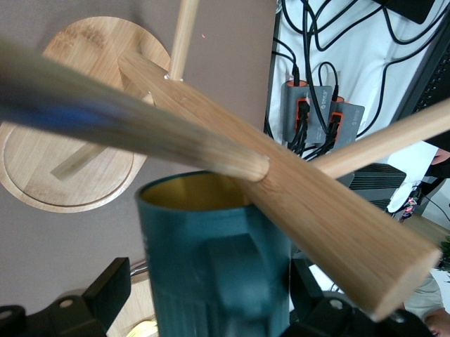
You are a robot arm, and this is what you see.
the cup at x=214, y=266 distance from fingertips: 0.066 m
